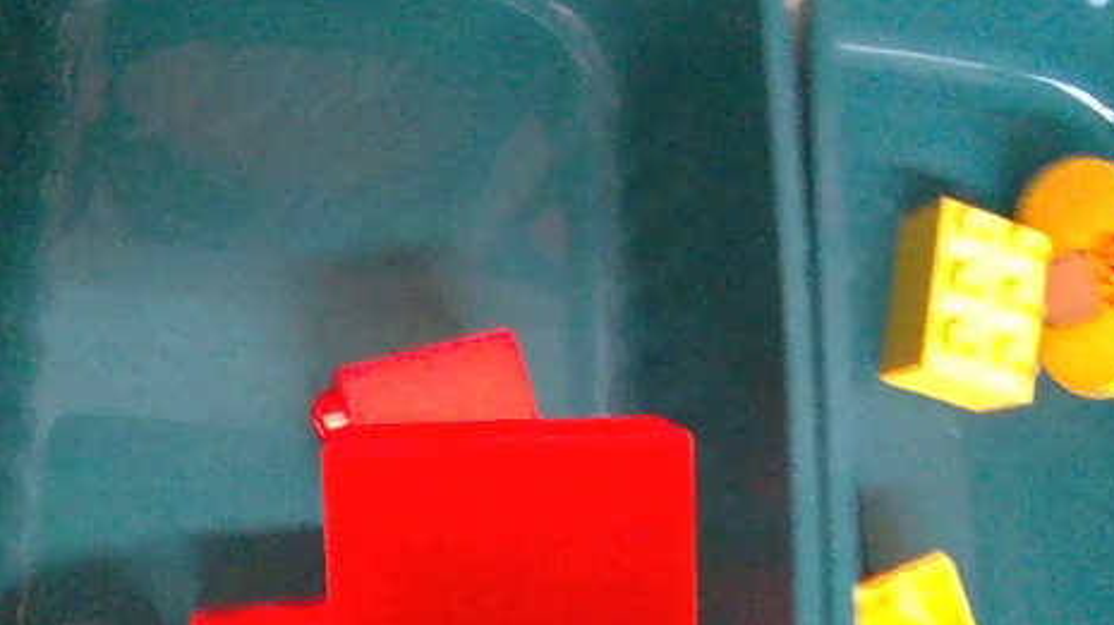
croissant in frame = No
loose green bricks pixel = Loose green bricks not found
